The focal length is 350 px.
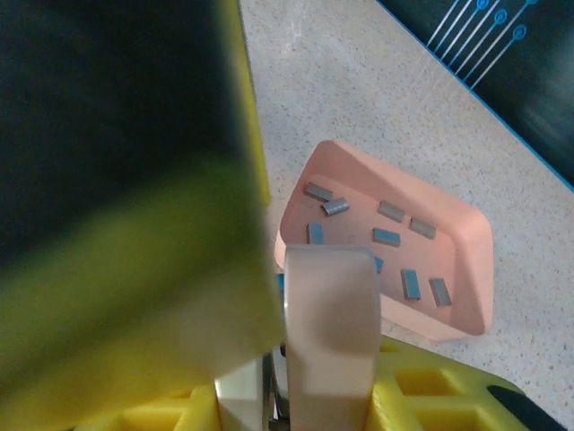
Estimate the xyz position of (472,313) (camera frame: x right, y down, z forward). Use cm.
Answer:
(15.1, 7.8, 28.7)

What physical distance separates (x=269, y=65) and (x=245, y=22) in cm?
8.7

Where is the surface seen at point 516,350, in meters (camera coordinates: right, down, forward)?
(0.204, 0.117, 0.311)

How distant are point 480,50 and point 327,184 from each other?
39.5cm

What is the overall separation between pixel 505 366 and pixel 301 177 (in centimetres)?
23.9

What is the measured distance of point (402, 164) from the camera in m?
0.401

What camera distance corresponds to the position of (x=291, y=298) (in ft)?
0.189

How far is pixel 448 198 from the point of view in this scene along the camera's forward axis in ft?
1.077

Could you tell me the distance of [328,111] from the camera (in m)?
0.416

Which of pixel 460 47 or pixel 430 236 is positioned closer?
pixel 430 236

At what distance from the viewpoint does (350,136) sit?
0.403m

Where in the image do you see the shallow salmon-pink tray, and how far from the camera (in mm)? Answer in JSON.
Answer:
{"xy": [466, 270], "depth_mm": 323}

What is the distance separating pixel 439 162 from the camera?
0.423 metres

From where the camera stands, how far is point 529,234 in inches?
15.66

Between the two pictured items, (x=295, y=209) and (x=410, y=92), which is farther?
(x=410, y=92)

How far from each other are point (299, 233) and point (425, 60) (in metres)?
0.413

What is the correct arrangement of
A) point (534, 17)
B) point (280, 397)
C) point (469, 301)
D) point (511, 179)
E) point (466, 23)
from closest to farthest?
point (280, 397) → point (469, 301) → point (511, 179) → point (534, 17) → point (466, 23)

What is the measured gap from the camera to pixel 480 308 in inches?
11.09
